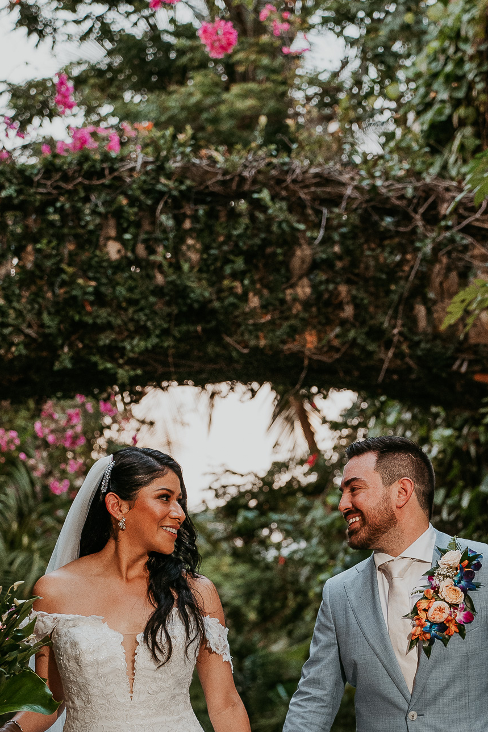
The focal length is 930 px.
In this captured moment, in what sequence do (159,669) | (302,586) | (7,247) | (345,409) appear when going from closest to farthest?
(159,669), (7,247), (345,409), (302,586)

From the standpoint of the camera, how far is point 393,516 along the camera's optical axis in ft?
10.7

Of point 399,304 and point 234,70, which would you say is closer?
point 399,304

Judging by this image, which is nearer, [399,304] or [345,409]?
[399,304]

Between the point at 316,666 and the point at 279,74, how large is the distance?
39.7 feet

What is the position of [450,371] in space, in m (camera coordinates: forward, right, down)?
(6.77, 1.51, 0.04)

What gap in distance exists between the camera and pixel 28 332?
20.3 feet

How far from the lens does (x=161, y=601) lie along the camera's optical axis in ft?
11.6

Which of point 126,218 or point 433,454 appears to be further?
point 433,454

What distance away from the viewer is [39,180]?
6.29m

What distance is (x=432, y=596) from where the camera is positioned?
3.05 metres

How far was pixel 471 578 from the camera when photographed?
3.09 metres

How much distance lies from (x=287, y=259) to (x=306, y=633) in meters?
7.36

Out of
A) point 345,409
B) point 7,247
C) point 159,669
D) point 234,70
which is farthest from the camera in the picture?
point 234,70

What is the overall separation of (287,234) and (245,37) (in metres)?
9.32

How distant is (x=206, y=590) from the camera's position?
370cm

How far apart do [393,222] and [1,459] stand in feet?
24.0

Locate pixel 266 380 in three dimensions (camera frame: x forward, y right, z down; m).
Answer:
(6.82, 0.17, 0.11)

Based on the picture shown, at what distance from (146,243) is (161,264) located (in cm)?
18

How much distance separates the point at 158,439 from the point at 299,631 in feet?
11.1

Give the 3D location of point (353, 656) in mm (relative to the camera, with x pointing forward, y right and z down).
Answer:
(3186, 381, 1013)

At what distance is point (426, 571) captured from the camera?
10.5 ft

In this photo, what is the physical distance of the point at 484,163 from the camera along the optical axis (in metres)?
4.23
